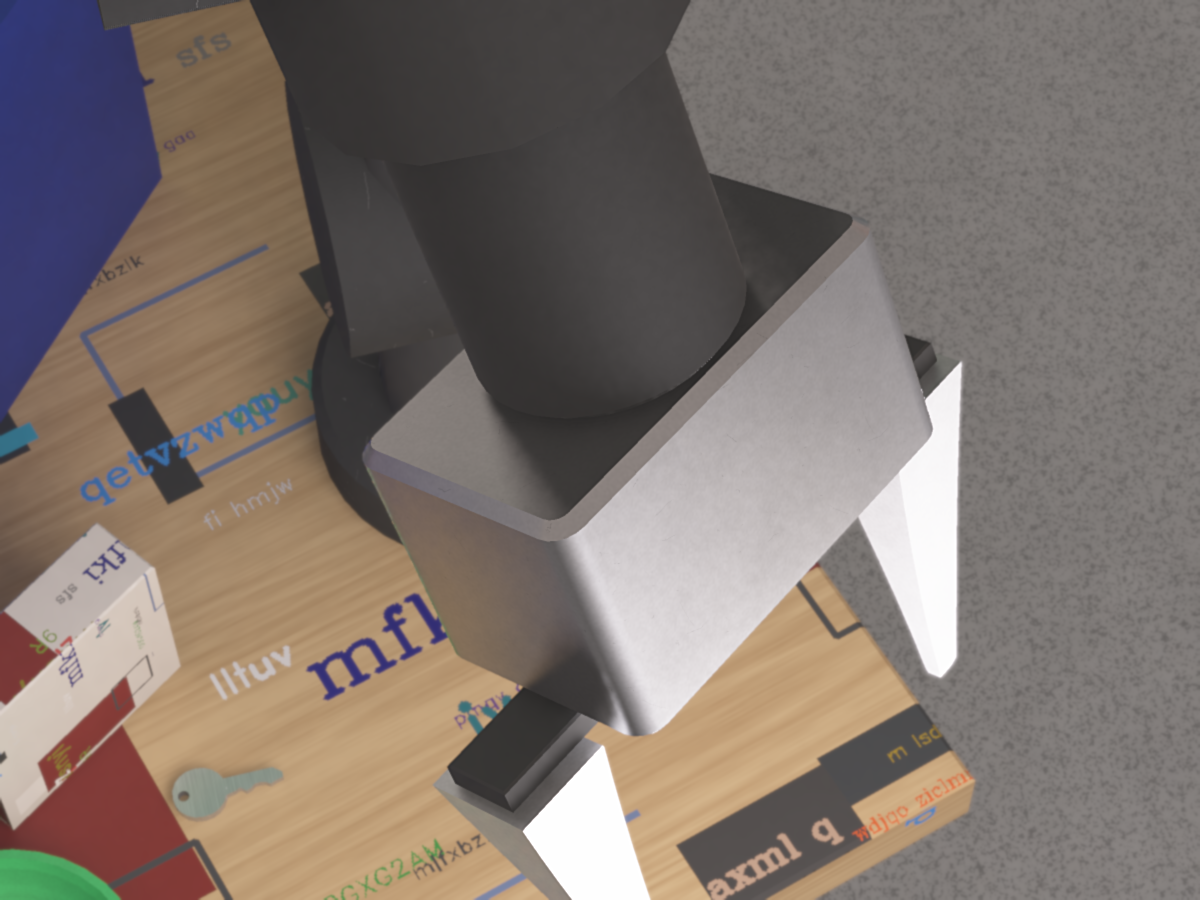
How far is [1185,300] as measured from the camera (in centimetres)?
193.8

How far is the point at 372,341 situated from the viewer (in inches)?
39.66

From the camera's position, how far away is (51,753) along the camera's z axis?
1.06 metres

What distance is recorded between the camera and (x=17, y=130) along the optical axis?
1.08 meters

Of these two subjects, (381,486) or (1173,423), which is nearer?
(381,486)

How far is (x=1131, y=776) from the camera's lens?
177.4 cm

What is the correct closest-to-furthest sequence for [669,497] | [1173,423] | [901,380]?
[669,497] → [901,380] → [1173,423]

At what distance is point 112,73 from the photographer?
113.3 centimetres

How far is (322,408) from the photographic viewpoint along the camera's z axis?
111.8 cm

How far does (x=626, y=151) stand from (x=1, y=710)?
539 millimetres

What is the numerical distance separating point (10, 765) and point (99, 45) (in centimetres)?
26.0

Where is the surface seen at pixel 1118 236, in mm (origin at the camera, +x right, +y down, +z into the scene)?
(325, -134, 1963)

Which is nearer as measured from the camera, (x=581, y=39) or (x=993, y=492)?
(x=581, y=39)

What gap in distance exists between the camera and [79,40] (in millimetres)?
1096

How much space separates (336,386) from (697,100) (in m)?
0.93

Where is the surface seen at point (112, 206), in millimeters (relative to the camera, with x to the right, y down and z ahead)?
(-183, -91, 1178)

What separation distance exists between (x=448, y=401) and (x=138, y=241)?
63.8cm
